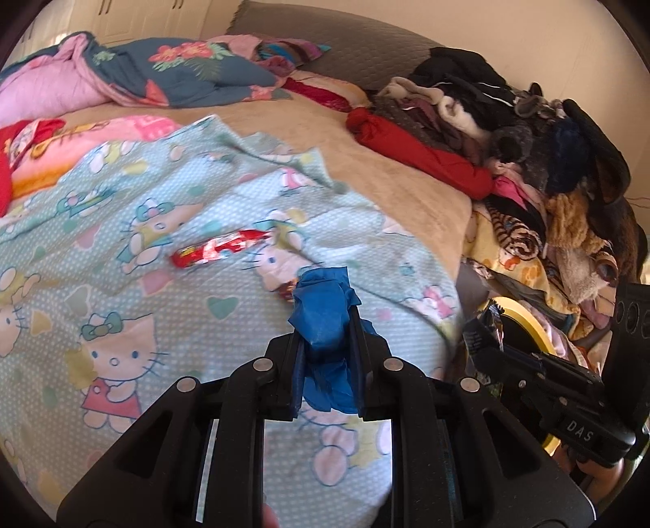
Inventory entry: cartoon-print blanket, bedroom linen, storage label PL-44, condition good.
**Question:** distance camera the red candy wrapper at (219,248)
(Unit: millimetres)
**Answer:** 237

**Question:** depth of the spot at (323,313)
(Unit: millimetres)
**Answer:** 99

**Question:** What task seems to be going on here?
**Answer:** Picking up litter from a bed

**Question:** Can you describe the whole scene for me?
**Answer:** A black two-fingered gripper is holding a crumpled blue item over a bed covered with a light blue cartoon-cat blanket. A small shiny red wrapper lies on the blanket, and other colourful bedding is bunched up farther back. On the right is a large heap of clothes, with another black gripper device in front of it.

**Question:** In the actual world, the pale green cartoon-cat blanket at (122,228) is how far from the red candy wrapper at (219,248), in millimetres?
**Answer:** 122

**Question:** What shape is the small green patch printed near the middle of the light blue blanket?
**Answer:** A heart

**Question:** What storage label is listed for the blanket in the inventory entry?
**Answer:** PL-44

**Question:** how far is it the spot at (323,313) to pixel (419,208)
(Unit: millimetres)
**Answer:** 469

